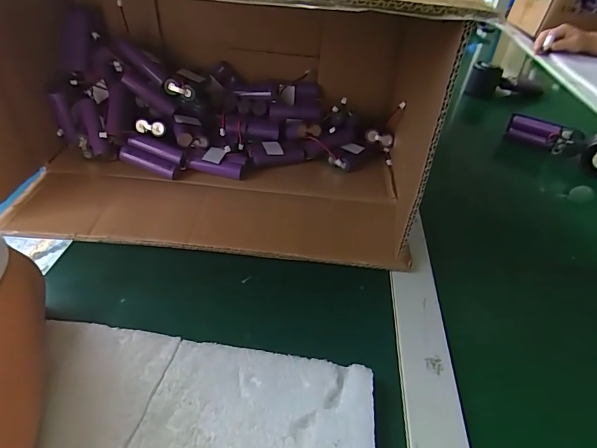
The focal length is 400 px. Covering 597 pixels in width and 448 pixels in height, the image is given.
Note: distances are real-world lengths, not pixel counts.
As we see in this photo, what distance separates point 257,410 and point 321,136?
1.088 ft

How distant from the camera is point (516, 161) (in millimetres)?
651

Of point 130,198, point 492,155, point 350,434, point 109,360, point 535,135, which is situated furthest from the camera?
point 492,155

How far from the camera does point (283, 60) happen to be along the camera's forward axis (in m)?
0.517

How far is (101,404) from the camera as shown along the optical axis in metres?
0.247

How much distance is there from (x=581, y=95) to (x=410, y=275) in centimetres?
80.6

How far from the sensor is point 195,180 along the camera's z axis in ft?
1.494

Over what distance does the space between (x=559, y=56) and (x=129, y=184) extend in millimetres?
1100

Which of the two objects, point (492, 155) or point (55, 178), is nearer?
point (55, 178)

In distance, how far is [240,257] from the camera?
37.3cm

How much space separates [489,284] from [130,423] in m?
0.562

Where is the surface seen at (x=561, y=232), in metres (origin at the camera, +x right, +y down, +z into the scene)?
(0.395, 0.012, 0.595)

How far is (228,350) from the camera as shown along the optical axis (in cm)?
28.5

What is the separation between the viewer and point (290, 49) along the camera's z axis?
1.639 ft

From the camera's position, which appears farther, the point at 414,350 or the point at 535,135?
the point at 535,135

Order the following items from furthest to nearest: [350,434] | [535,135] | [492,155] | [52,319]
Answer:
[492,155] > [535,135] > [52,319] > [350,434]

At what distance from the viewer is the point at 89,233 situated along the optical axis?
37.1 cm

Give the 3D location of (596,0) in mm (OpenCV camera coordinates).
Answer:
(883, -662, 1171)

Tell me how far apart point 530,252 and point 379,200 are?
12.53 inches

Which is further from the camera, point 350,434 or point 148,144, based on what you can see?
point 148,144

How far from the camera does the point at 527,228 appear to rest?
24.73 inches

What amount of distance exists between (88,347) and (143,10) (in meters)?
0.381

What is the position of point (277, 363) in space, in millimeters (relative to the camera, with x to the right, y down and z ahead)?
(-15, 99, 281)
